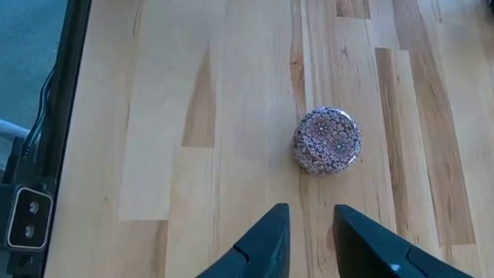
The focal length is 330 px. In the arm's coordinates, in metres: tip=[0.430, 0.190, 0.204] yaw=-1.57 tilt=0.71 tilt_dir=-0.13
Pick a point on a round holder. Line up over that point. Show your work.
Round holder: at (327, 134)
Going straight down, the gripper lands at: (271, 256)
Gap right in the picture ≈ 0.047 m
Gap up in the picture ≈ 0.108 m
Picture right, in the arm's axes = (cos(yaw), sin(yaw)) = (cos(-1.57), sin(-1.57)) = (0.001, -1.000)
Picture up, in the arm's axes = (-sin(yaw), cos(yaw)) = (1.000, 0.001)
Move = gap right × picture right + gap up × picture up = 0.047 × (0.001, -1.000) + 0.108 × (1.000, 0.001) = (0.108, -0.047) m
Target = tip + move = (0.430, 0.190) + (0.108, -0.047) = (0.538, 0.143) m
Distance to move = √(0.108² + (-0.047)²) = 0.118 m
Lined up to begin with (within 0.02 m)? 0.118 ≥ 0.02, so no
